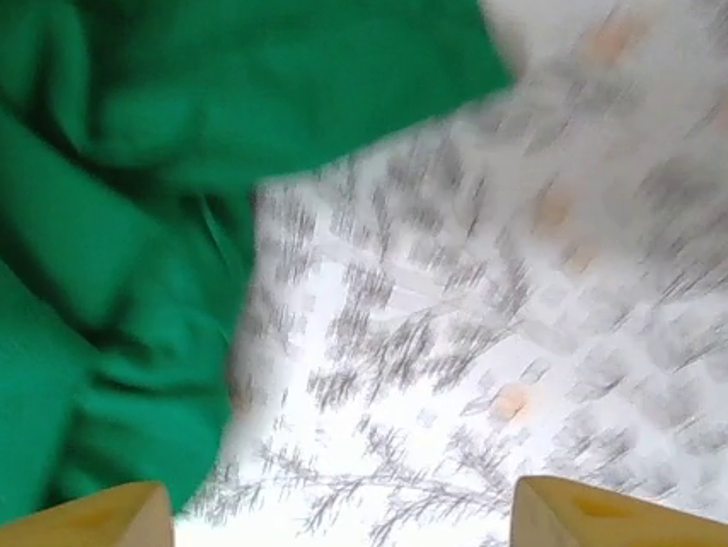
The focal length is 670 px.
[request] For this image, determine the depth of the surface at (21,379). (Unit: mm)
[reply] ~190 mm
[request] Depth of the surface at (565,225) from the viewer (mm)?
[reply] ~230 mm
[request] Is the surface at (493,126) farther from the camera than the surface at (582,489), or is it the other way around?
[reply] the surface at (493,126)
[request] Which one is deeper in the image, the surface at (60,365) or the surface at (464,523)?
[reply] the surface at (464,523)
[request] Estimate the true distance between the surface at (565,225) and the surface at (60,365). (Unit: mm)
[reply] ~169 mm
